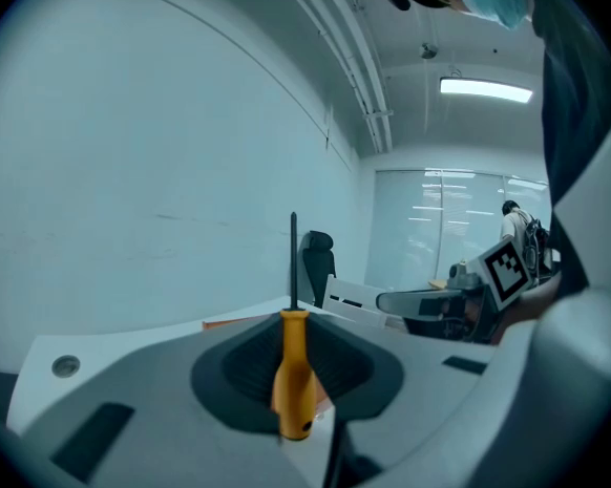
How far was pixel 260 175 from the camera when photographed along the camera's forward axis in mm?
833

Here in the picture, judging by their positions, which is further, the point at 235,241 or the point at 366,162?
the point at 366,162

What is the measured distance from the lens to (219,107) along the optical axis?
540 millimetres

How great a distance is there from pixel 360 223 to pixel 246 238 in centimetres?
209.1

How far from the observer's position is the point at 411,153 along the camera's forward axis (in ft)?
6.982

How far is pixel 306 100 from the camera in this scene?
1095 millimetres

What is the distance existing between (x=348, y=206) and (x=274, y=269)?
1.486 metres

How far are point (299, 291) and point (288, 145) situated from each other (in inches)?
45.34

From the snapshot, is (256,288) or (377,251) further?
(377,251)

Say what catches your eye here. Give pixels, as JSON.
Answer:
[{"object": "screwdriver", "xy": [295, 379]}]

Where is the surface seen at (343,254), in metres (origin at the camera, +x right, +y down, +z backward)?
(0.517, 0.143, -2.111)

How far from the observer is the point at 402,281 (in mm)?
2191

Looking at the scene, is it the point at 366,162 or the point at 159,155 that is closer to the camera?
the point at 159,155

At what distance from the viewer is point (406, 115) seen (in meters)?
2.095

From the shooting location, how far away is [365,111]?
150.2 cm

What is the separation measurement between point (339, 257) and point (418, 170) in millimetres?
1919

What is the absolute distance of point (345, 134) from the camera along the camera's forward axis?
1937 mm

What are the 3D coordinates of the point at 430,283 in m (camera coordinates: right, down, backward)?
(1.323, 0.428, -1.425)
